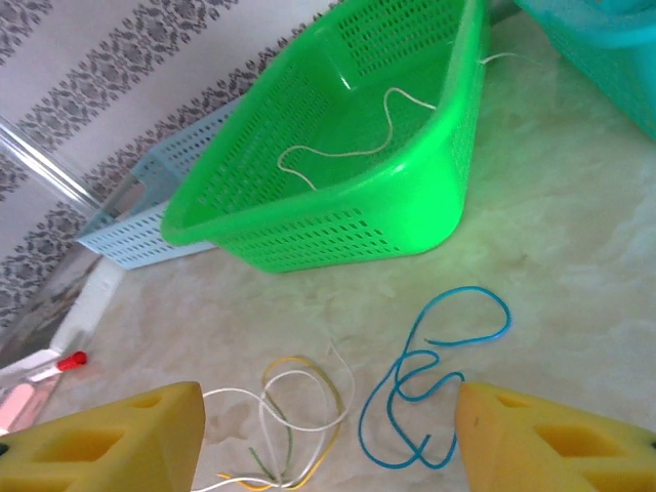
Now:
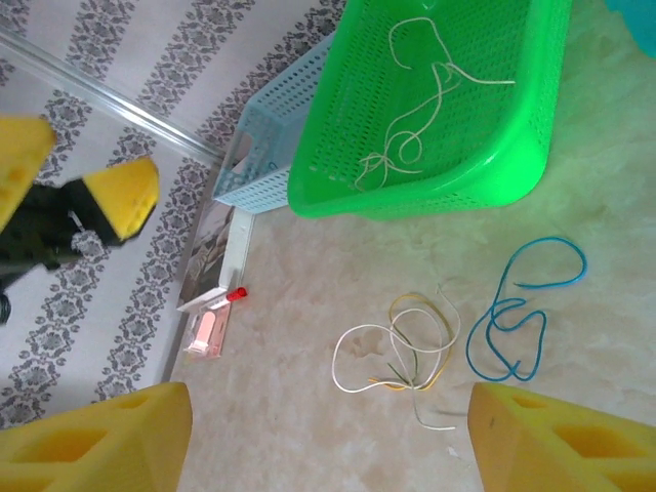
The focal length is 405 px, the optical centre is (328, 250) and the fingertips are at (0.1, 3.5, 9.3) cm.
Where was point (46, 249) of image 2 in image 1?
out of view
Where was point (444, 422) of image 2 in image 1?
out of view
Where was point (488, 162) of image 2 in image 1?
[400, 170]
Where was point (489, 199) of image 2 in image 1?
[400, 240]
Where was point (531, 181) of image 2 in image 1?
[446, 227]
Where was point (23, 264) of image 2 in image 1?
out of view
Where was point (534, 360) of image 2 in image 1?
[449, 439]
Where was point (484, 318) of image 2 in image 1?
[384, 383]
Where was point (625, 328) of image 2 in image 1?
[563, 392]
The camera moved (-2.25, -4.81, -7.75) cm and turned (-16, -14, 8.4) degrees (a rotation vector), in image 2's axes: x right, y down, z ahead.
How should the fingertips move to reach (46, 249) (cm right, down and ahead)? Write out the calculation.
In image 1: out of view, so can't triangulate
Estimated depth ≈ 26.6 cm
Right of the camera ≈ -18.8 cm
Down from the camera ≈ -0.1 cm
Offset = (right, down, depth) − fingertips = (-18.8, -0.1, 26.6) − (0.1, 3.5, 9.3) = (-18.9, -3.6, 17.3) cm
If I closed now, would that point be between the fingertips? no
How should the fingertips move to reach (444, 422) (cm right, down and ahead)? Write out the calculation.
In image 1: out of view, so can't triangulate
Estimated depth ≈ 29.7 cm
Right of the camera ≈ 8.6 cm
Down from the camera ≈ 12.8 cm
Offset = (right, down, depth) − fingertips = (8.6, 12.8, 29.7) − (0.1, 3.5, 9.3) = (8.5, 9.3, 20.4) cm
If I closed now, would that point be between the fingertips? no
